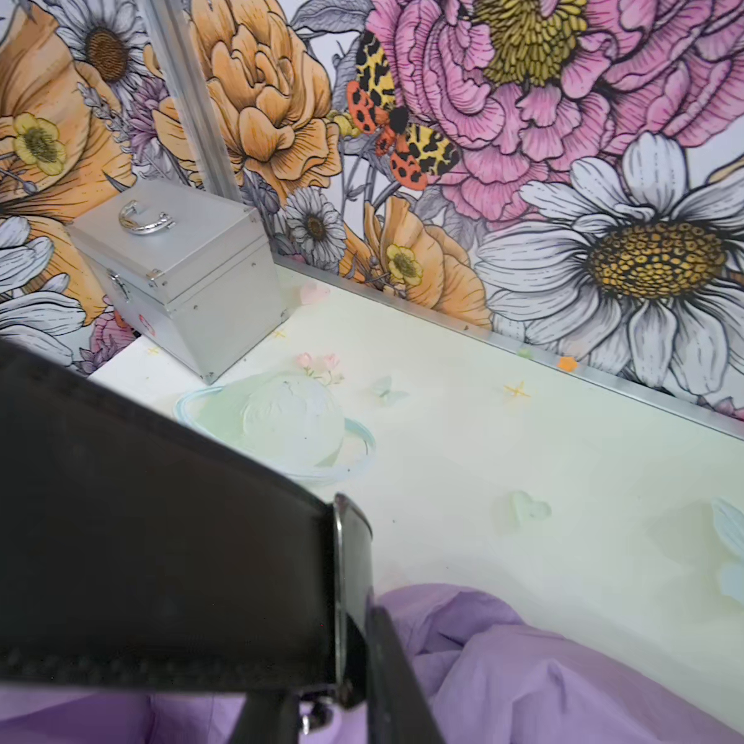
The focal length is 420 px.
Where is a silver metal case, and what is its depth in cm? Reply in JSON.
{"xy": [172, 246], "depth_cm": 48.3}
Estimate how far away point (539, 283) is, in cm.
47.8
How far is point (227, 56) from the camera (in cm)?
55.6
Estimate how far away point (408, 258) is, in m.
0.579
